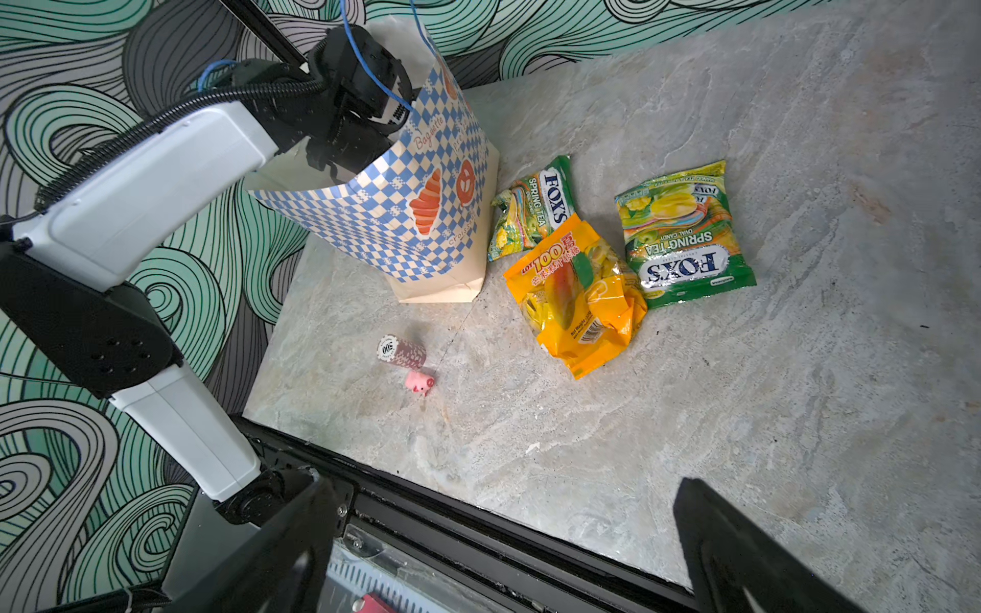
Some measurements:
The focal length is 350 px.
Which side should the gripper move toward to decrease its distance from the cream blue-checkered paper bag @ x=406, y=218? left
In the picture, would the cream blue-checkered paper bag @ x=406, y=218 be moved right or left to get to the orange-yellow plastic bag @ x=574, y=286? right
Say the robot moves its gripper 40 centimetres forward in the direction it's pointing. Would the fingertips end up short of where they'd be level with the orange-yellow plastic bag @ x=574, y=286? nope
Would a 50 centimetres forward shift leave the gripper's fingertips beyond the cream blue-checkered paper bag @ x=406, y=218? yep
